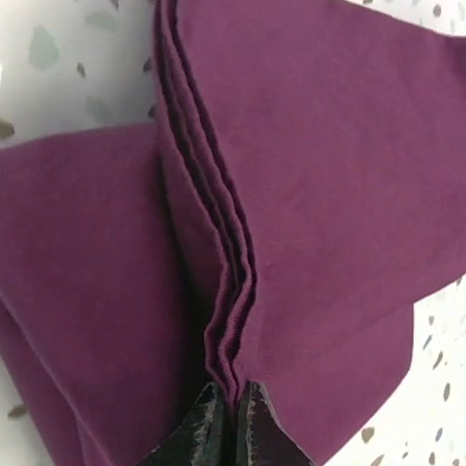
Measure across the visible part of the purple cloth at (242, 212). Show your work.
Physical size ≈ 25.0 cm
Edge pixels: (25, 401), (446, 36)
Size in pixels = √((446 - 25)² + (401 - 36)²) = 557 px
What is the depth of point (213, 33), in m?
0.20
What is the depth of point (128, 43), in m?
0.23
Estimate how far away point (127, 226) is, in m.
0.19
